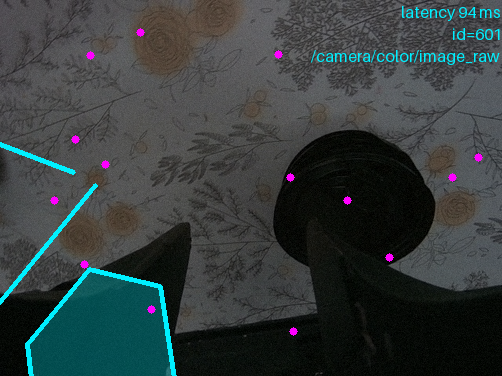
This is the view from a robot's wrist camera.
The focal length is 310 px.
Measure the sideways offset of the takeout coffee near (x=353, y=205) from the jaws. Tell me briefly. From here, 2.5 in to the right.
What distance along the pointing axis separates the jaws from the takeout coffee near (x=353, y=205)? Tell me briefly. Approx. 1.4 in.
